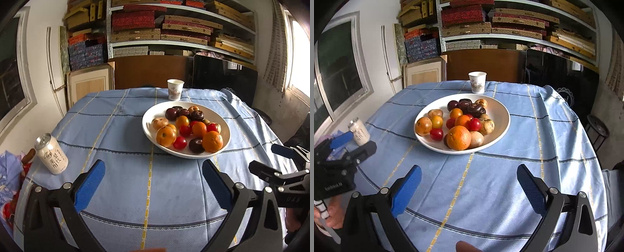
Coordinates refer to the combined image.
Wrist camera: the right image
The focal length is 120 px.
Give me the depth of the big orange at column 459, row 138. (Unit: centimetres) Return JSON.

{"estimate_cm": 21.0}

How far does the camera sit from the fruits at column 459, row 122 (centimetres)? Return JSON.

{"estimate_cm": 26.6}

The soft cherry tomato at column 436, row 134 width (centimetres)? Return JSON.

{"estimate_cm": 3.3}

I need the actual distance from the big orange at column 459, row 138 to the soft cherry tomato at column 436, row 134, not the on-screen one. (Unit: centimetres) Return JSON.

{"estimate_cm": 8.4}

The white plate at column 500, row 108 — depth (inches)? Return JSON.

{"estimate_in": 13.3}

